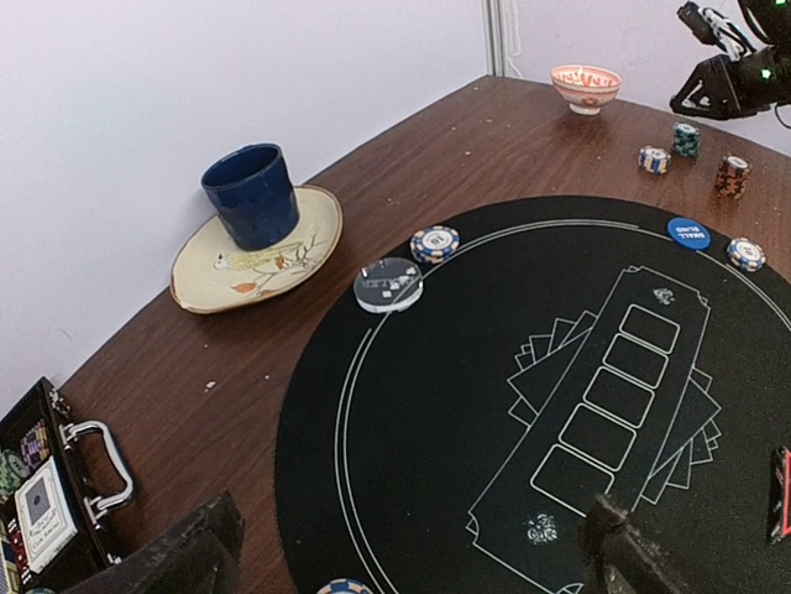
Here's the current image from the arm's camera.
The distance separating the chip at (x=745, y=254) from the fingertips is 0.41 metres.
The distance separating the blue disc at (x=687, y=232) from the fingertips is 0.40 metres.
